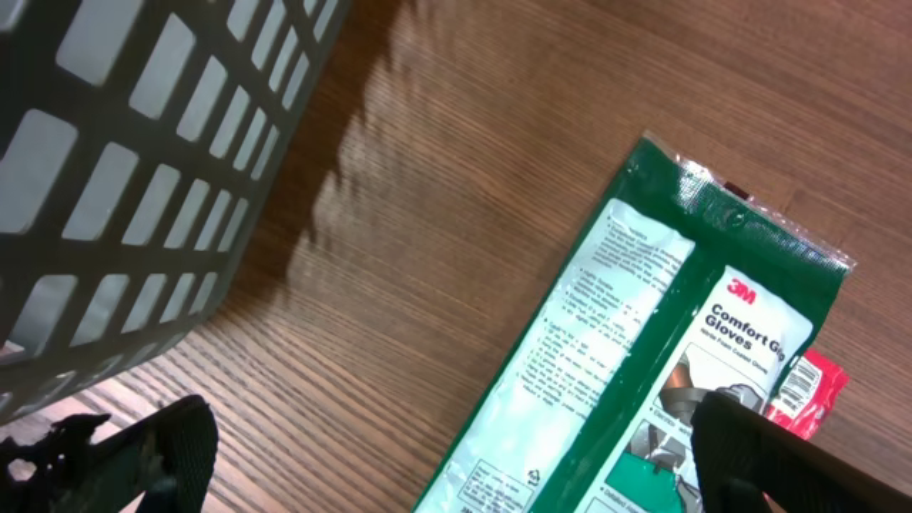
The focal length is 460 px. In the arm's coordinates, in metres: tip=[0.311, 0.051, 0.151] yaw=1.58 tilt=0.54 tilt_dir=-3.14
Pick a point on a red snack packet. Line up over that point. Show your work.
Red snack packet: at (802, 405)
Spot straight below the gripper: (454, 344)
Offset right in the image ~ 0.190 m
Offset up in the image ~ -0.031 m
Image right, in the arm's axes = (cos(yaw), sin(yaw)) = (cos(1.58), sin(1.58)) = (-0.009, 1.000)
Image up, in the arm's axes = (-sin(yaw), cos(yaw)) = (-1.000, -0.009)
Move = offset right * image right + offset up * image up = 0.190 * (-0.009, 1.000) + (-0.031) * (-1.000, -0.009) = (0.029, 0.190) m
Target = tip + move = (0.311, 0.051) + (0.029, 0.190) = (0.340, 0.241) m
Distance to move = sqrt(0.029**2 + 0.190**2) = 0.192 m
Lined up before moving (within 0.02 m)? 0.192 >= 0.02, so no
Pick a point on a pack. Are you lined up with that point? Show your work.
Pack: at (681, 311)
Spot straight below the gripper: (454, 344)
Offset right in the image ~ 0.120 m
Offset up in the image ~ 0.020 m
Image right, in the arm's axes = (cos(yaw), sin(yaw)) = (cos(1.58), sin(1.58)) = (-0.009, 1.000)
Image up, in the arm's axes = (-sin(yaw), cos(yaw)) = (-1.000, -0.009)
Move = offset right * image right + offset up * image up = 0.120 * (-0.009, 1.000) + 0.020 * (-1.000, -0.009) = (-0.021, 0.120) m
Target = tip + move = (0.311, 0.051) + (-0.021, 0.120) = (0.290, 0.171) m
Distance to move = sqrt((-0.021)**2 + 0.120**2) = 0.122 m
Lined up (within 0.02 m)? 0.122 >= 0.02, so no
